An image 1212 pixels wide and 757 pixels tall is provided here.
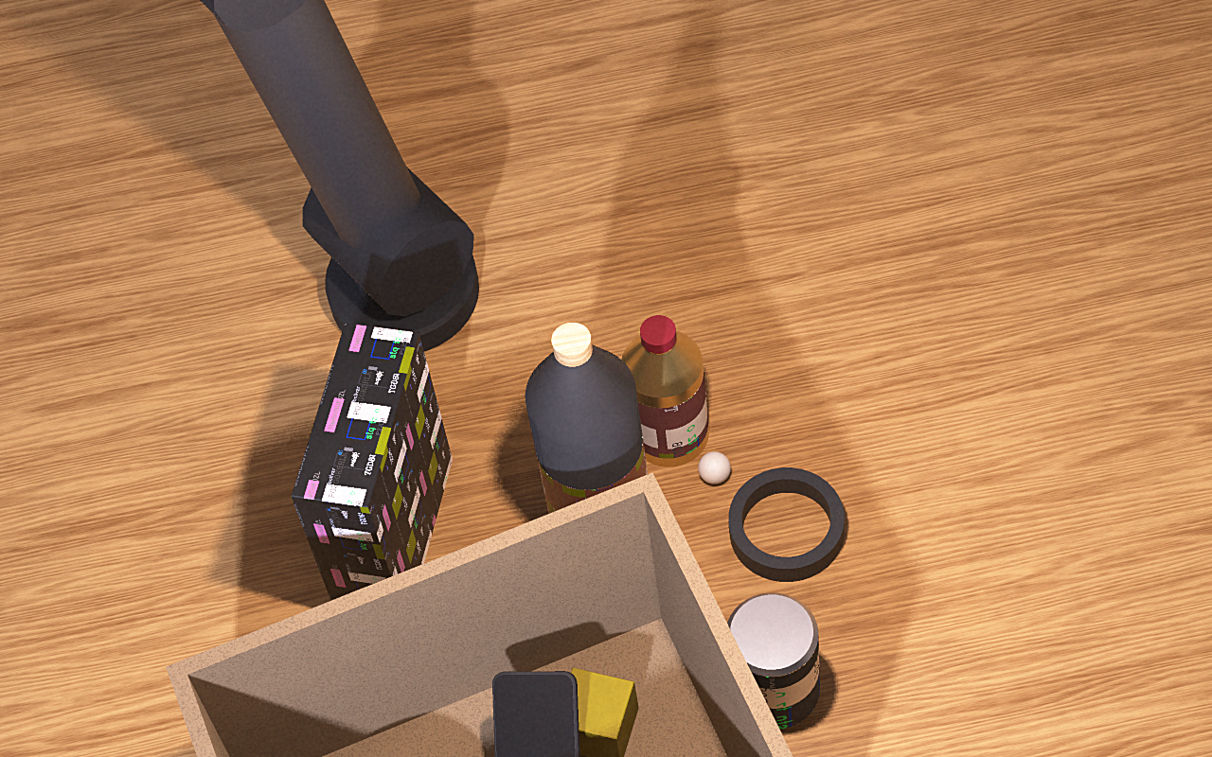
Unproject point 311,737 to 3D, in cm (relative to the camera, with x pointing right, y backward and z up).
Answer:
(-24.1, -205.7, -29.3)

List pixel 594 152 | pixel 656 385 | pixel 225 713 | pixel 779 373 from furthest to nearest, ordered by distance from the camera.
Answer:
pixel 594 152 → pixel 779 373 → pixel 656 385 → pixel 225 713

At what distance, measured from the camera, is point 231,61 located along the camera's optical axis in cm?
250.4

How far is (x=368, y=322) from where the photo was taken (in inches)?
89.80

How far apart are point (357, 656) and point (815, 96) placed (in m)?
0.769

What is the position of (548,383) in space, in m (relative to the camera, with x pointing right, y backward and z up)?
(-0.044, -1.953, -0.004)

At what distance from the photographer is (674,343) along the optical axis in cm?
209.7

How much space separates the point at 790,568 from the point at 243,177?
68.4cm

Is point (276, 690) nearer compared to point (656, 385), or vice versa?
point (276, 690)

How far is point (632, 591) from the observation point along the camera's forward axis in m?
2.075

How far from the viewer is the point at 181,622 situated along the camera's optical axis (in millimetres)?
2173

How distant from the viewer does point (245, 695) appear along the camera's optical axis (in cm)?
196.0

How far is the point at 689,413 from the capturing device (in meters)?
2.153

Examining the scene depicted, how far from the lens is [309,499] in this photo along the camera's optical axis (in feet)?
6.521

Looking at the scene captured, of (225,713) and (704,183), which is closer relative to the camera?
(225,713)

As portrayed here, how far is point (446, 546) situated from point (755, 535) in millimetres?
268

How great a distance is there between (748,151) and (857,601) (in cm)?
48.7
